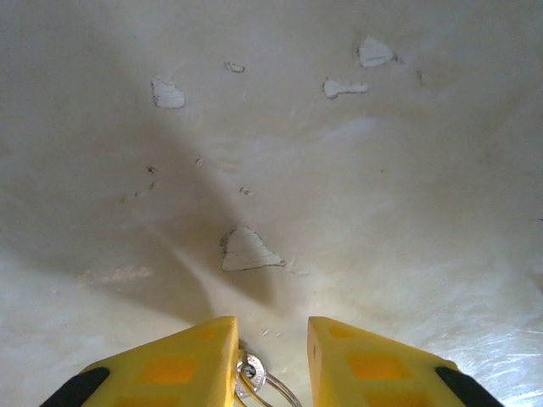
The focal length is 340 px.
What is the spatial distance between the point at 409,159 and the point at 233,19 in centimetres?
5.3

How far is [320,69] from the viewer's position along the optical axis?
7.6 centimetres

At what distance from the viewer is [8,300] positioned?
86 millimetres

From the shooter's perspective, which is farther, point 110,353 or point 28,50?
point 110,353

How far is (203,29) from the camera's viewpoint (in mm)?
71

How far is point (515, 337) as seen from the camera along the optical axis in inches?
4.25

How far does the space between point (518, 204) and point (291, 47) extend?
0.076 m

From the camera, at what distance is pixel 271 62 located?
7.4cm

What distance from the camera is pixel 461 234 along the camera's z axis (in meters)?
0.093

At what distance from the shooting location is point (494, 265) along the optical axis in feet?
0.321

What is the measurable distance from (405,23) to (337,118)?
0.025m

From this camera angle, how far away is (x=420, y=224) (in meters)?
0.091

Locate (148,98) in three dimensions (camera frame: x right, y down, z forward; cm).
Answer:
(-2.8, -2.4, 7.4)

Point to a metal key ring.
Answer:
[250,373]

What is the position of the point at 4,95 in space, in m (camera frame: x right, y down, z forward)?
(-0.057, -0.024, 0.071)

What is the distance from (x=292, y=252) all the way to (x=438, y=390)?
0.146 ft

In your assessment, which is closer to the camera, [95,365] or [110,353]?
[95,365]
